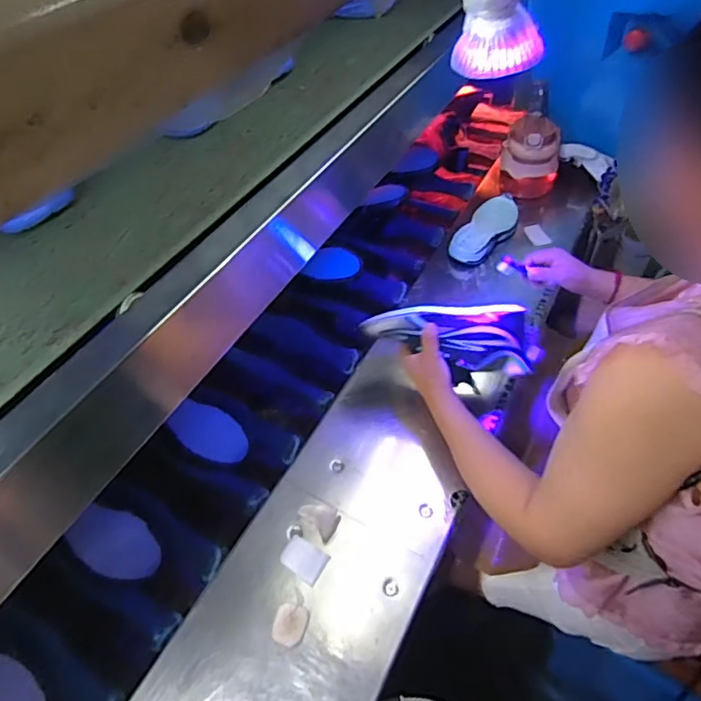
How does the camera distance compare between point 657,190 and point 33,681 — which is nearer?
point 657,190

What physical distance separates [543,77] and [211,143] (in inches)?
33.84

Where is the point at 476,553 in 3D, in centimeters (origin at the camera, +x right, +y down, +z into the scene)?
(18.9, 29.0, 90.5)

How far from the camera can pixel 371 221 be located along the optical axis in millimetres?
1189

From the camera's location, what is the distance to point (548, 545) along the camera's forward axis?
2.085 feet

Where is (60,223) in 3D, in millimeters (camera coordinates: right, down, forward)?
(-305, -138, 569)

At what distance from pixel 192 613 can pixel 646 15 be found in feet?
4.068

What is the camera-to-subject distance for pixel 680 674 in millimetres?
867

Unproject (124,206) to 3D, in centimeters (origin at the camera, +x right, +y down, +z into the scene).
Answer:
(-24.6, -16.1, 58.6)

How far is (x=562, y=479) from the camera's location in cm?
60.4

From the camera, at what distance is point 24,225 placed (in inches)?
21.96

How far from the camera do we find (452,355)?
81.2 centimetres

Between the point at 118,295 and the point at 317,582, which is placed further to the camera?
the point at 317,582

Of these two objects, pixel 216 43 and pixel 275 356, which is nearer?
pixel 216 43

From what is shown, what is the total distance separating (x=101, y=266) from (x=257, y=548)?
1.443 feet

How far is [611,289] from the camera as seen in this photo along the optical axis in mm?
864

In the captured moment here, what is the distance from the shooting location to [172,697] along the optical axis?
0.691 meters

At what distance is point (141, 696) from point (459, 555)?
0.458 meters

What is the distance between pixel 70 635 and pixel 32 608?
5.8 centimetres

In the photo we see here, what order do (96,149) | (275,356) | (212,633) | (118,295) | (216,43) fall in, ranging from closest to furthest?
(96,149), (216,43), (118,295), (212,633), (275,356)

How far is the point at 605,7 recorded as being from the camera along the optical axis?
38.94 inches

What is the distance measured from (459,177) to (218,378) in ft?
2.999

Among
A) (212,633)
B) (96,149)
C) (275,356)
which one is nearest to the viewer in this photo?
(96,149)
